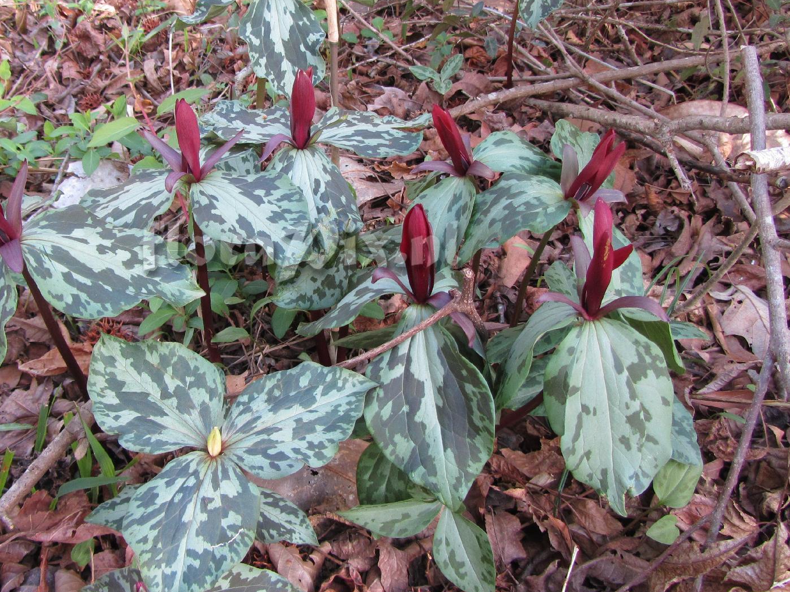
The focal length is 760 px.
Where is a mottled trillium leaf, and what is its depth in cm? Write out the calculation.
Pixel: (431, 410)
Endpoints: (406, 310), (456, 505)
Size in the image = sqrt((456 - 406)^2 + (505 - 310)^2) = 201 px
Actual size: about 11.4 cm
Distance = focal length * actual size / size in the image = 760 * 11.4 / 201 = 43.1 cm
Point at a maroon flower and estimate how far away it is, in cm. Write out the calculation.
Pixel: (601, 273)
Endpoints: (594, 206), (609, 312)
Size in the image = sqrt((609 - 594)^2 + (312 - 206)^2) = 107 px
Actual size: about 5.7 cm
Distance = focal length * actual size / size in the image = 760 * 5.7 / 107 = 40.5 cm
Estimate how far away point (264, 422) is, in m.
0.45
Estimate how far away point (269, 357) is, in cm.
63.0
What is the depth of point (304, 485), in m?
0.55
